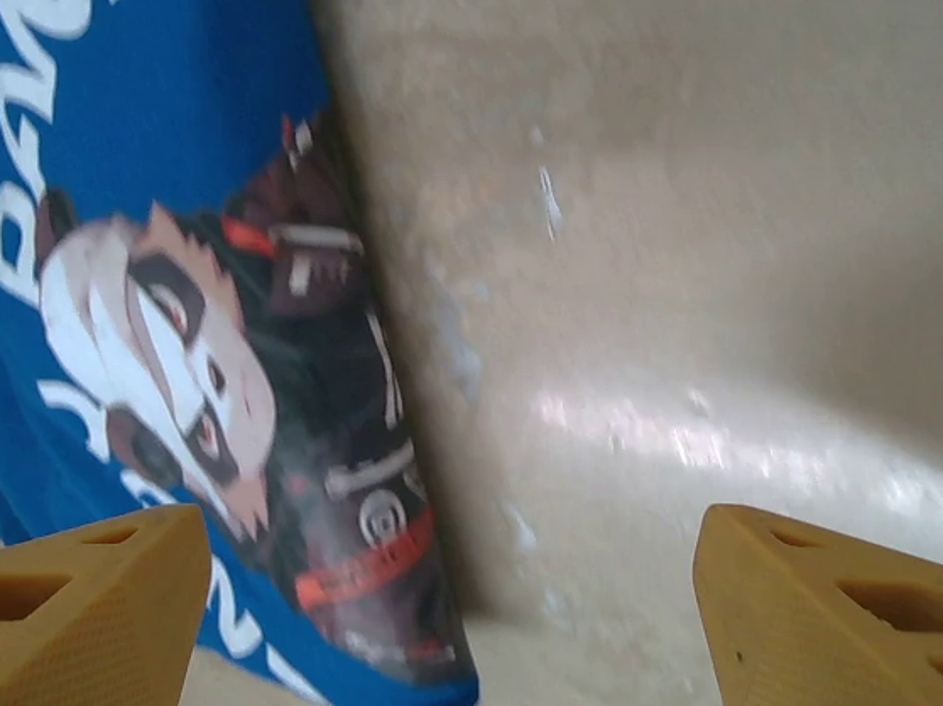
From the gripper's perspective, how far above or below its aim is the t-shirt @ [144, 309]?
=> Up 0.5cm
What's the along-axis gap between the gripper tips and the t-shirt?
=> 5.8cm
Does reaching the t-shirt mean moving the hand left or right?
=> Left
